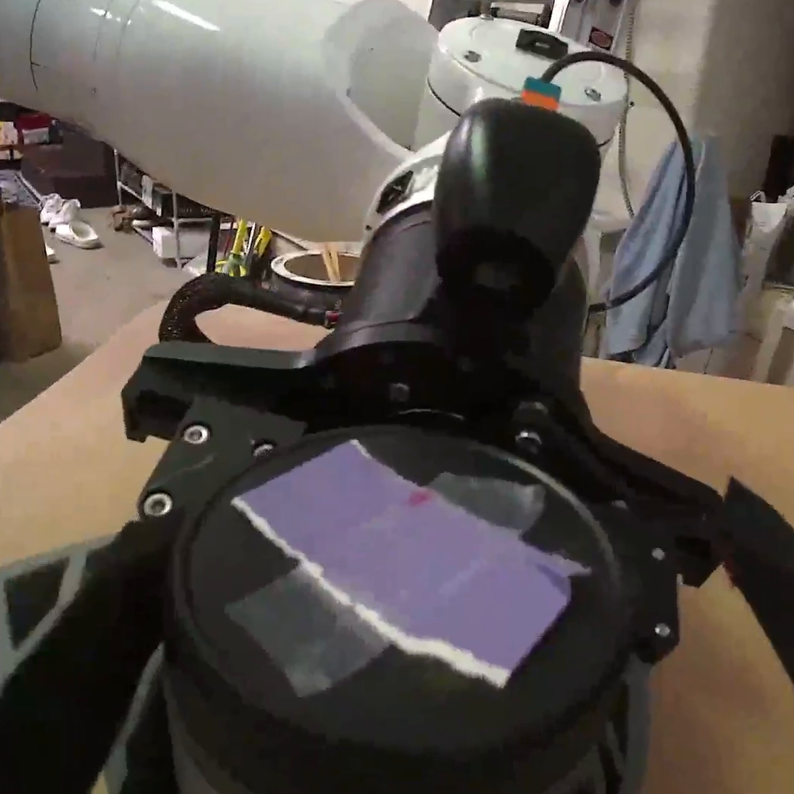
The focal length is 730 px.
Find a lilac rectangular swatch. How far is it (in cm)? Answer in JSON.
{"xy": [451, 585], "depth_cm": 10.3}
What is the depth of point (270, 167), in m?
0.255
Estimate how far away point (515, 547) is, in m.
0.111
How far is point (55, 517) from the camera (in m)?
0.236
